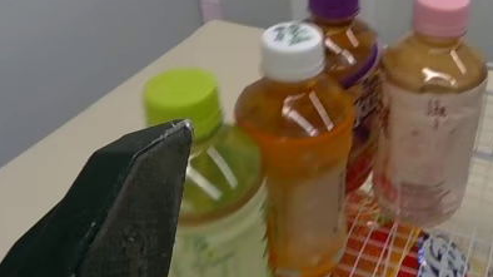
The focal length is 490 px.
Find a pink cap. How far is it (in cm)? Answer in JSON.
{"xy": [441, 11], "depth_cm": 23.4}
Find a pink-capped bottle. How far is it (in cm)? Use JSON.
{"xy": [436, 74], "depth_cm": 24.5}
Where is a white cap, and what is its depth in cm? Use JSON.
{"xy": [294, 55], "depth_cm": 20.5}
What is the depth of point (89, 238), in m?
0.061
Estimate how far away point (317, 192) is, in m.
0.234
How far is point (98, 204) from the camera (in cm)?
6.5
